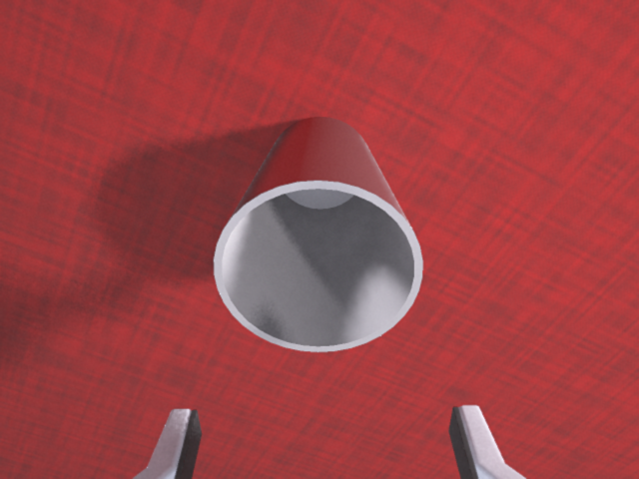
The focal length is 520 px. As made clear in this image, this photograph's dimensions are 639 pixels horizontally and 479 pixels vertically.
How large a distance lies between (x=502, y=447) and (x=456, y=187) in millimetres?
232

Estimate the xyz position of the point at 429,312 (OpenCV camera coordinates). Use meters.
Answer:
(0.071, 0.047, 0.333)

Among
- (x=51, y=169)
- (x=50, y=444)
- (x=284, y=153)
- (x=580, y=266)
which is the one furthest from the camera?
(x=50, y=444)

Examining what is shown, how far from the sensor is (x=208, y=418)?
38.9 cm

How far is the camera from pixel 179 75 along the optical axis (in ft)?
0.841

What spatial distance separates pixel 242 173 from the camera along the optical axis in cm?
28.3

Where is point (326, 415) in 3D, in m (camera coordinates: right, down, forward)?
(0.006, 0.130, 0.386)

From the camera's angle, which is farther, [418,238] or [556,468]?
[556,468]

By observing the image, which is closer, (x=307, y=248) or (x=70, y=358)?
(x=307, y=248)

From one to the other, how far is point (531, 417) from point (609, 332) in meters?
0.089

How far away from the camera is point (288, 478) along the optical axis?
1.399 feet

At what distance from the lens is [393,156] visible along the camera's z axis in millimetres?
277

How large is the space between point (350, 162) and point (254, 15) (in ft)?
0.309

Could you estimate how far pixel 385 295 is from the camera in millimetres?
216

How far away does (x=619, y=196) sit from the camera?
289 mm

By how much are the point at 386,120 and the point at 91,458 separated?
35.2 centimetres

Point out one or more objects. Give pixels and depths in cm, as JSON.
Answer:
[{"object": "cup", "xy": [319, 244], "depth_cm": 26.5}]

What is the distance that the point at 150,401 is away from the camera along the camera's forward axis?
0.380 m
